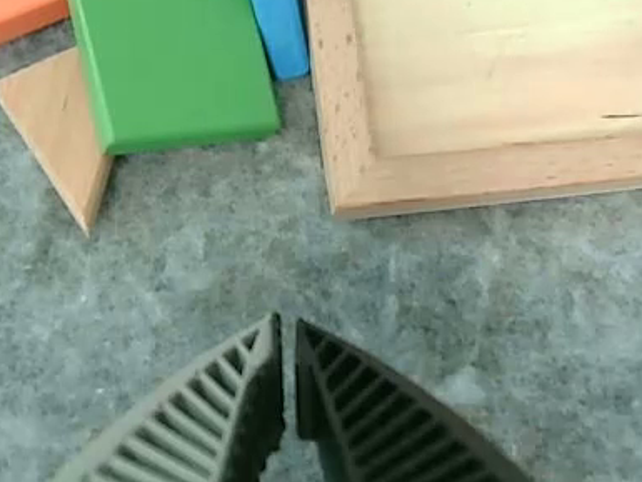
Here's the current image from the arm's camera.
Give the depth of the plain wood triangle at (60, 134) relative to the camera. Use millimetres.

Approximately 155 mm.

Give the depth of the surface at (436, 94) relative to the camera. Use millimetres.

Approximately 164 mm.

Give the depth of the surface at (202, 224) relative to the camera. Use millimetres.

Approximately 157 mm.

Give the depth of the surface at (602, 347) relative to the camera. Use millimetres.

Approximately 156 mm.

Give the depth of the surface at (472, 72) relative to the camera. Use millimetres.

Approximately 165 mm.

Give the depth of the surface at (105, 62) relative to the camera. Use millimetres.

Approximately 149 mm.

